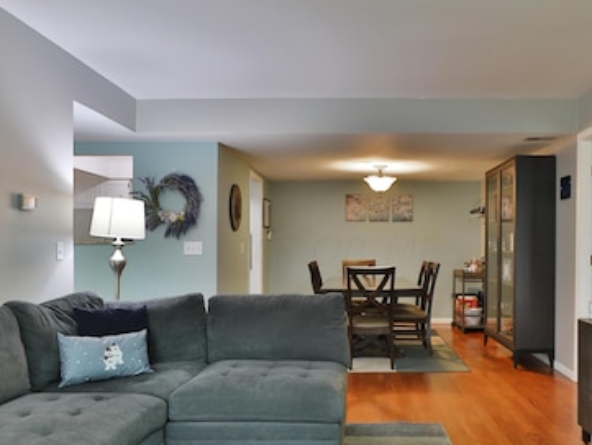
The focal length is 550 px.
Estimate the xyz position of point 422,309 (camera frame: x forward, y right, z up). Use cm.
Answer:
(575, 135, -93)

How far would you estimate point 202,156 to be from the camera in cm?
523

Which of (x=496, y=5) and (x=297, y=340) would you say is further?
(x=297, y=340)

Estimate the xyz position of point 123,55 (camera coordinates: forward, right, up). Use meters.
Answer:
(3.82, -1.10, 1.08)

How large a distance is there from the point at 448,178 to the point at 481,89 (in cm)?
371

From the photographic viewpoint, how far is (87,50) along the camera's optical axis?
12.3ft

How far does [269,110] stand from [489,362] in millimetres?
3167

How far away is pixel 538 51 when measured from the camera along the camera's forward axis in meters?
3.38

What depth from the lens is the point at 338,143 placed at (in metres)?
5.21

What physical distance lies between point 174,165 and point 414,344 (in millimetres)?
3283

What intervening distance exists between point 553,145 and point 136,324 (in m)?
3.92

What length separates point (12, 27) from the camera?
327cm

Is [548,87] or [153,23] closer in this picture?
[153,23]

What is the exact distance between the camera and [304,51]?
11.7 feet

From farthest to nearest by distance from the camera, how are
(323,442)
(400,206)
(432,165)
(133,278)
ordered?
(400,206)
(432,165)
(133,278)
(323,442)

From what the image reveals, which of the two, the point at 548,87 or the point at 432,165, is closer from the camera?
the point at 548,87

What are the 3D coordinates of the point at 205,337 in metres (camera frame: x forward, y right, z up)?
(3.35, -0.52, -0.69)

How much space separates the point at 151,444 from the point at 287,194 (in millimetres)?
6202

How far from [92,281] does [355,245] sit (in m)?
4.01

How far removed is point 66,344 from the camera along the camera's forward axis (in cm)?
284

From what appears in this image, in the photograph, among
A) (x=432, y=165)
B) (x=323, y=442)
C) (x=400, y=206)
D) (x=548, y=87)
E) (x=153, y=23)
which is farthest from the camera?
(x=400, y=206)

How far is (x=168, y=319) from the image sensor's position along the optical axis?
3.32 m

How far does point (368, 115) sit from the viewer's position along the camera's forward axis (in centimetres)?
464
